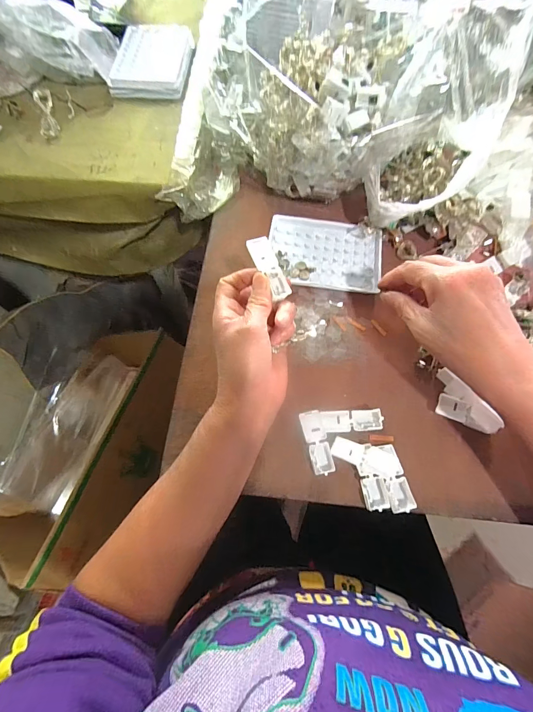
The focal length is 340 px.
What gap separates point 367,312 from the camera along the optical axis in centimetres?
37.2

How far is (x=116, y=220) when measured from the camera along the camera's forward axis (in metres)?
0.441

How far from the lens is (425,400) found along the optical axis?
12.89 inches

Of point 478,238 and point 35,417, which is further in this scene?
point 35,417

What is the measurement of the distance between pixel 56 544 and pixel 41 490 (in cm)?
32.9

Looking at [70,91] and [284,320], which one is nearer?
[284,320]

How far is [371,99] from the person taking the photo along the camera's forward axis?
34.1cm

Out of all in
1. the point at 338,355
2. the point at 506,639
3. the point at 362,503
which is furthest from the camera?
the point at 506,639

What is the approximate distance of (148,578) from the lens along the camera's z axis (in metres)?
0.249

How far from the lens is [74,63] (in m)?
0.449

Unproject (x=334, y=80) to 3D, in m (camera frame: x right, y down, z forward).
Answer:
(0.066, -0.266, 0.331)

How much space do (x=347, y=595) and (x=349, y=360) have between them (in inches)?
7.94

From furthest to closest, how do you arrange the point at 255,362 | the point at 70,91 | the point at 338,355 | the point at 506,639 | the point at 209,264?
the point at 506,639
the point at 70,91
the point at 209,264
the point at 338,355
the point at 255,362

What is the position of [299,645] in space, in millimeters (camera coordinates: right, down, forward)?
(19, 168, 199)

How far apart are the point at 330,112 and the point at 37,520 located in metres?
0.917

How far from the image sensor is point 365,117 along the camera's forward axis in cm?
35.4

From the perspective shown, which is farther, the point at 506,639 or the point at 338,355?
the point at 506,639

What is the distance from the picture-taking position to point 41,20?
0.420 m

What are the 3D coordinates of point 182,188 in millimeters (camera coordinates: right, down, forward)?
(-96, -193, 395)

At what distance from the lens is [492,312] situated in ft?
0.794

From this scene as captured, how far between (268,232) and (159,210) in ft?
0.456

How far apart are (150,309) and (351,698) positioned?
0.788 meters

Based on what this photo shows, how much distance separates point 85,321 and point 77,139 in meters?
0.441
